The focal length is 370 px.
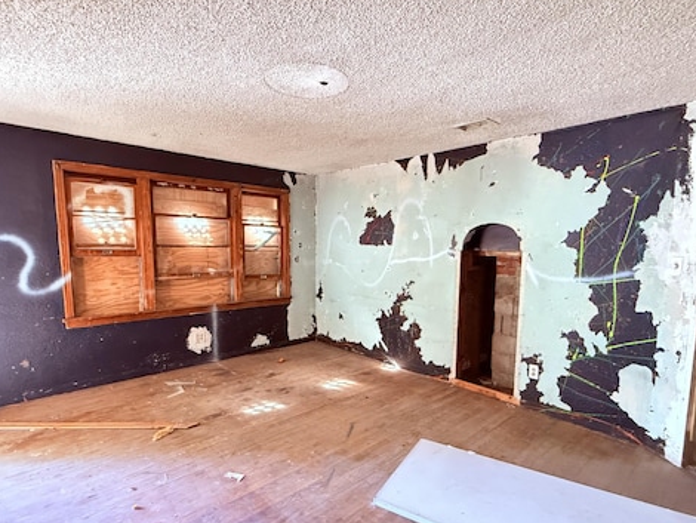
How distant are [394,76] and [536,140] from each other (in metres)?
1.72

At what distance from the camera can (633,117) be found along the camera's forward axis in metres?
2.78

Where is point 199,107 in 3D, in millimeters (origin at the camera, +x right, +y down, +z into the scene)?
(-1059, -1085, 2744)

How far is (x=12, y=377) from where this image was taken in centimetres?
323

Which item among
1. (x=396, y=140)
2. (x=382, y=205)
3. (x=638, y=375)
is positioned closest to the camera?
(x=638, y=375)

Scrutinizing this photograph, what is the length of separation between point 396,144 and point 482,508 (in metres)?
3.07

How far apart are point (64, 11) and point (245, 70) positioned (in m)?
0.80

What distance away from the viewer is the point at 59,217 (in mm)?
3439

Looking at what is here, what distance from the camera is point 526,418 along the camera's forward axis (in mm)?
3045

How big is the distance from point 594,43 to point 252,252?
157 inches

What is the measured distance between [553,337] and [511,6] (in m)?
2.54

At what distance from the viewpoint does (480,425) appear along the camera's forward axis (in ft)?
9.55

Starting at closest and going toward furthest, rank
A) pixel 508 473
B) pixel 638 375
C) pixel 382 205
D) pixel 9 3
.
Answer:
pixel 9 3, pixel 508 473, pixel 638 375, pixel 382 205

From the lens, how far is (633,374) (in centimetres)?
268

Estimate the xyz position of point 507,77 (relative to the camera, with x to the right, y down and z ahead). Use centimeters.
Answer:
(91, -104, 221)

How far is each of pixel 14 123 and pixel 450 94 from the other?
354 centimetres

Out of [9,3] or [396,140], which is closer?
[9,3]

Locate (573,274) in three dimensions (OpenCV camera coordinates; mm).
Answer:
(1845, 120, 3021)

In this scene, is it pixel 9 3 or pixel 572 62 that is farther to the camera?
pixel 572 62

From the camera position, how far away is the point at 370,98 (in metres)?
2.54

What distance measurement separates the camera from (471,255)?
394 centimetres

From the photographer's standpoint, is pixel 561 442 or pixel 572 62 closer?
pixel 572 62

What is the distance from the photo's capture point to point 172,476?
2198 millimetres
